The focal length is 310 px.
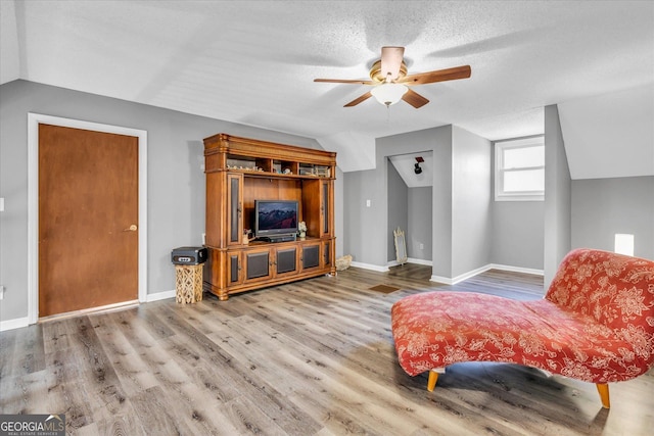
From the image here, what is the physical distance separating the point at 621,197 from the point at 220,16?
533cm

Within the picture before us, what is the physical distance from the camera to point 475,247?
18.3ft

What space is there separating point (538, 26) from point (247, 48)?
2161 millimetres

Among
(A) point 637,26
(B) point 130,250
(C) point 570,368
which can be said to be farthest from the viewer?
(B) point 130,250

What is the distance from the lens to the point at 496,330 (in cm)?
203

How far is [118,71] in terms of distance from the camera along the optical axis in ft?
9.84

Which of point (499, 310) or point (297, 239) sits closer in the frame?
point (499, 310)

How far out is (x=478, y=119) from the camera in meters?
4.59

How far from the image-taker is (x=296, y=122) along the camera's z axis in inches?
189

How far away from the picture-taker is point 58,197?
3.43 meters

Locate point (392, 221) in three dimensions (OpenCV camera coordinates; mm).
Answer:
(1357, 63, 6465)

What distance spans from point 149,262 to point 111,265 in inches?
15.8

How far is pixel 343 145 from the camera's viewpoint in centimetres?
586

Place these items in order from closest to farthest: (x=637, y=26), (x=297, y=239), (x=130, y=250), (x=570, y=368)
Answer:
(x=570, y=368) < (x=637, y=26) < (x=130, y=250) < (x=297, y=239)

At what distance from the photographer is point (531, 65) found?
9.36 feet

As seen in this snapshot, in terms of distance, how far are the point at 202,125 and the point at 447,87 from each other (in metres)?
3.25

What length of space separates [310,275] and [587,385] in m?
3.63

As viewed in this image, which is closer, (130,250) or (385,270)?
(130,250)

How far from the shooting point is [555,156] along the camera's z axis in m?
3.96

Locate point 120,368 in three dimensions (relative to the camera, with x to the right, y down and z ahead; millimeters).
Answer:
(-1575, 1143, 2391)

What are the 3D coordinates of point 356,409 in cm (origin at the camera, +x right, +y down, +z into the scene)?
(18, 117, 192)

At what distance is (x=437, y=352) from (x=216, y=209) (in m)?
3.25
